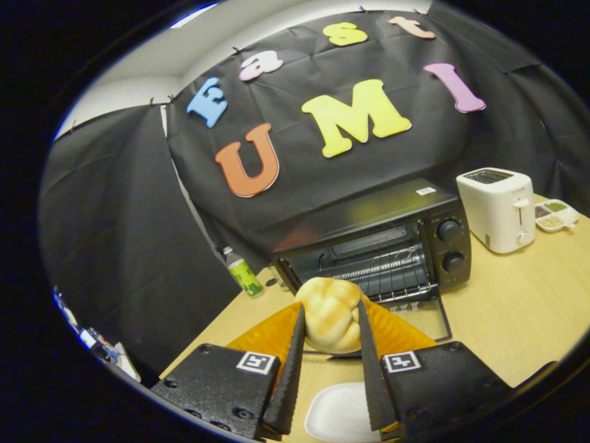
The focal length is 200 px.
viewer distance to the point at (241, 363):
5.7 cm
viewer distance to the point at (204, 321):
78.6 cm
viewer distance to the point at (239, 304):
56.3 cm
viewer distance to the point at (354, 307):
12.5 cm
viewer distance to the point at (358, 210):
37.1 cm
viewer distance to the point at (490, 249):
27.5 cm
